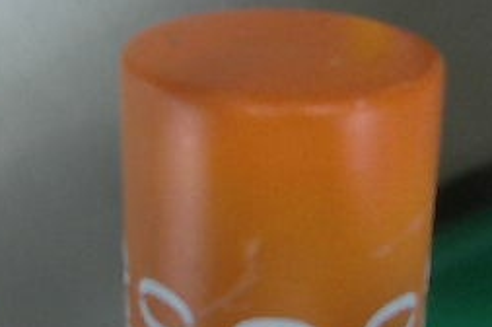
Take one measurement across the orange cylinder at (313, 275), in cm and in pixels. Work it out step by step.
Real size ~ 4.2 cm
Opposite edges: (125, 275), (428, 275)
Size in the image = 428 - 125 = 303 px
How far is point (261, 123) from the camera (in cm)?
10.4
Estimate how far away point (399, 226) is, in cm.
11.5
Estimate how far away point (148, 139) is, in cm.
11.4
